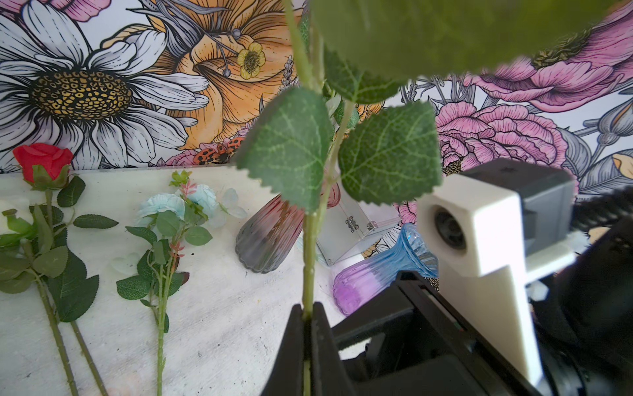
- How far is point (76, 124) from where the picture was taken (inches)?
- around 13.1 in
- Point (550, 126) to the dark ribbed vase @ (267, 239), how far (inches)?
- around 23.3 in
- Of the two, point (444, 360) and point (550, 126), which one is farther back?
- point (550, 126)
